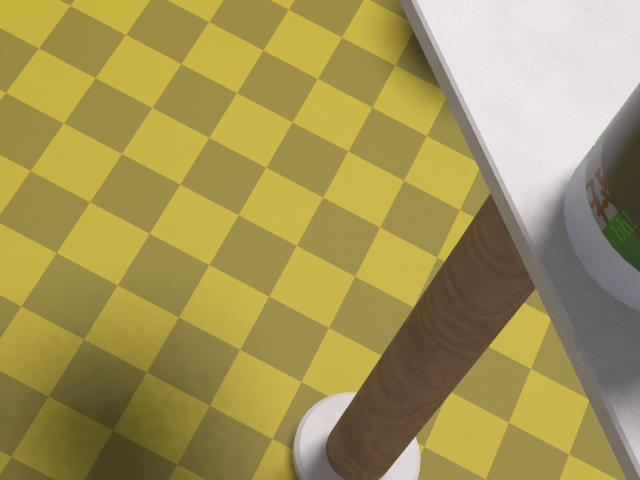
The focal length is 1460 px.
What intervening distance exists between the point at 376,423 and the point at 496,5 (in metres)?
0.213

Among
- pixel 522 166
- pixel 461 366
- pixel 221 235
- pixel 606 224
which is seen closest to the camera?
pixel 606 224

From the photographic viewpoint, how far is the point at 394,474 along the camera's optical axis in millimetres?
634

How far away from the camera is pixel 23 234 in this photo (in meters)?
0.656

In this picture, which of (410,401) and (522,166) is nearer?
(522,166)

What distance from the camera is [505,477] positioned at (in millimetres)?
655

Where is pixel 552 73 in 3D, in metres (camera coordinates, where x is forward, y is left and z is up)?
(0.411, -0.065, 0.047)

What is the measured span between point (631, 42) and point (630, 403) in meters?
0.115

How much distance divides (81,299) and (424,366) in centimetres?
18.9

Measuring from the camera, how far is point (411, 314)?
0.527m

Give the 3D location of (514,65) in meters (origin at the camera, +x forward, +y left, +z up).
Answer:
(0.409, -0.055, 0.049)

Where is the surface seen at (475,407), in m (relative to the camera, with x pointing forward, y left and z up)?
(0.669, -0.071, -0.077)

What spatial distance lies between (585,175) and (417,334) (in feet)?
0.505

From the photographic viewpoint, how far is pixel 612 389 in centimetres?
36.6

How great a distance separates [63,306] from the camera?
0.644 metres

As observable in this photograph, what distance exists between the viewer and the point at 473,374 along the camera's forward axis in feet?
2.221

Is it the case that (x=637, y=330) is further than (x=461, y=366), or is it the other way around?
(x=461, y=366)

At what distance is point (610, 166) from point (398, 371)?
19.7 cm

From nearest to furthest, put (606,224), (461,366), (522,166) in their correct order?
(606,224) → (522,166) → (461,366)

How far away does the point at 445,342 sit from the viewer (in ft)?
1.666

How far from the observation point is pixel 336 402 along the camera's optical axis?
2.114 feet

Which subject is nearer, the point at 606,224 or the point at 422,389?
the point at 606,224
